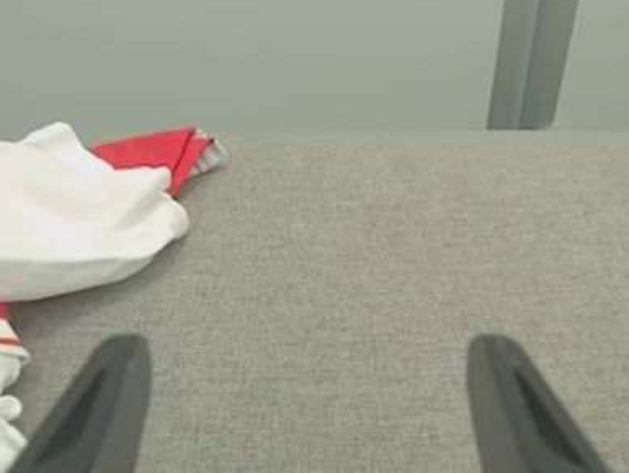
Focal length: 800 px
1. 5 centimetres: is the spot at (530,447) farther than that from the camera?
yes
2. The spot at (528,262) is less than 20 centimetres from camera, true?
no
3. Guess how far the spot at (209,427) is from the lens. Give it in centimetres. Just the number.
24.0
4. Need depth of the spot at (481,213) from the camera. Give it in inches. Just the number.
14.1
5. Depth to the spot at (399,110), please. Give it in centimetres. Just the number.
77.7
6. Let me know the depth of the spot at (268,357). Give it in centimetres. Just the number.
26.9
